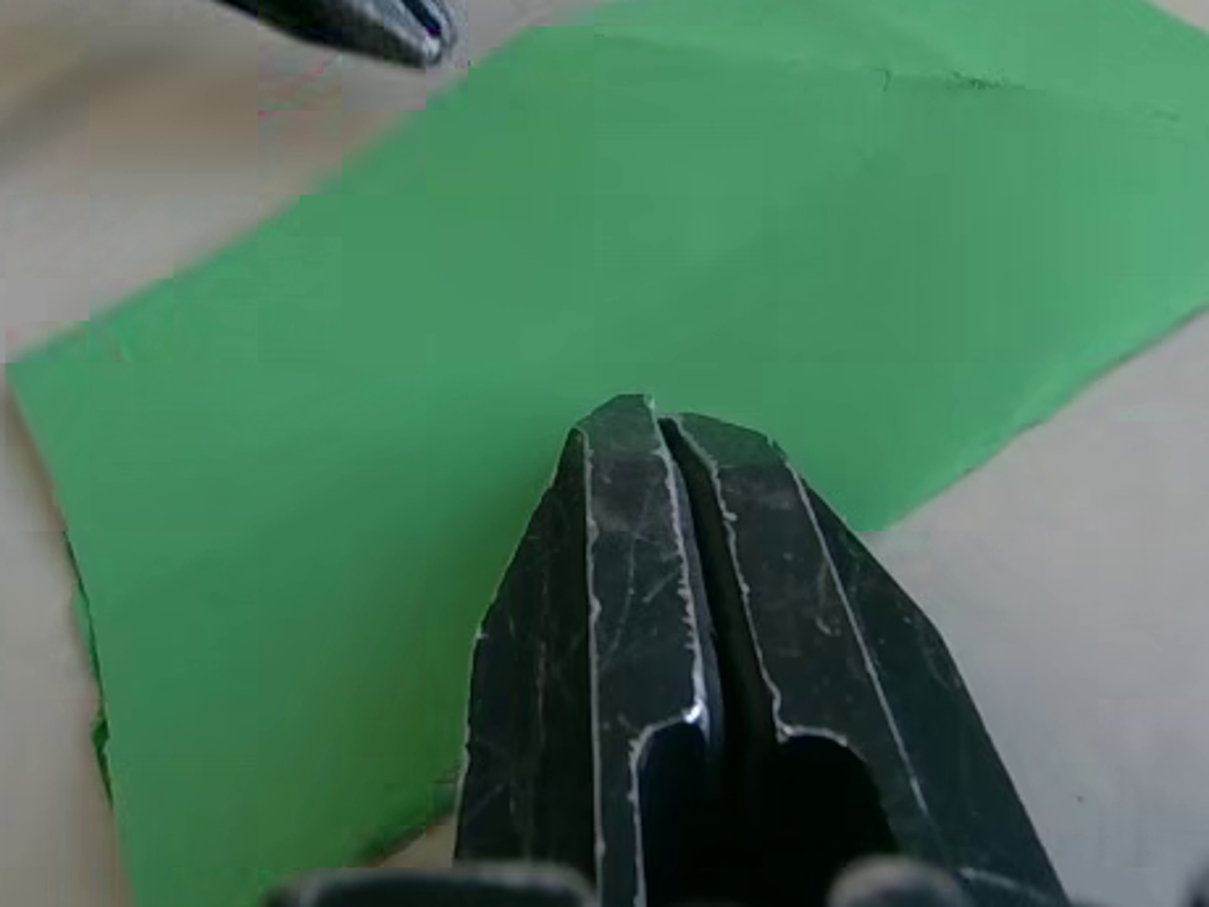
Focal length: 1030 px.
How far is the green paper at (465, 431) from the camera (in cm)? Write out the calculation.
True span: about 14.8 cm
Opposite edges: (98, 665), (1141, 2)
Span in the image = sqrt((1141 - 98)^2 + (665 - 2)^2) = 1236 px
Distance = focal length * true span / span in the image = 1030 * 14.8 / 1236 = 12.3 cm
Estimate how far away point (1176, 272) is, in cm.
11.3
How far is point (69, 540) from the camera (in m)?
0.107
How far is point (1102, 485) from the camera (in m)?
0.101
